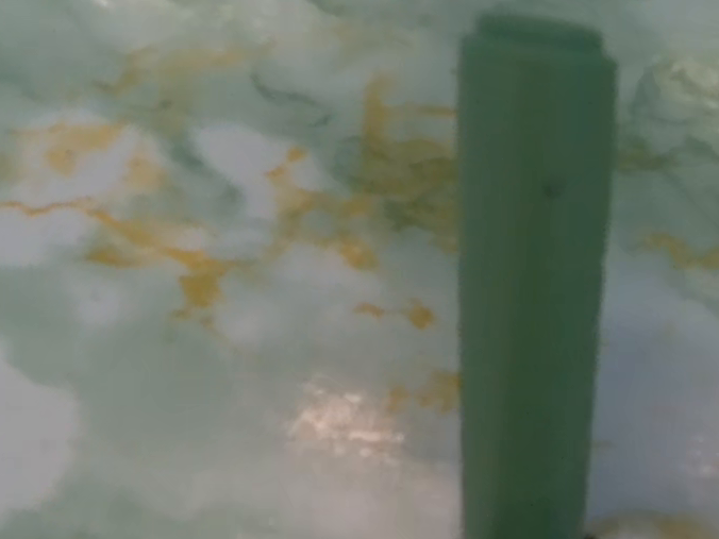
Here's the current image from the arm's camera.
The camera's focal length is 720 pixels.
[INFO] closer one (the surface at (x=684, y=498), the surface at (x=221, y=504)): surface at (x=684, y=498)
[INFO] the surface at (x=386, y=441) ↔ the surface at (x=160, y=113) distance (m): 0.051
[INFO] distance between the surface at (x=307, y=113) and the surface at (x=20, y=36) (m): 0.037
[INFO] the surface at (x=386, y=441) depth (from camera) (m): 0.104
[INFO] the surface at (x=307, y=113) camera depth (m): 0.089
[INFO] the surface at (x=160, y=113) depth estimate (m): 0.095
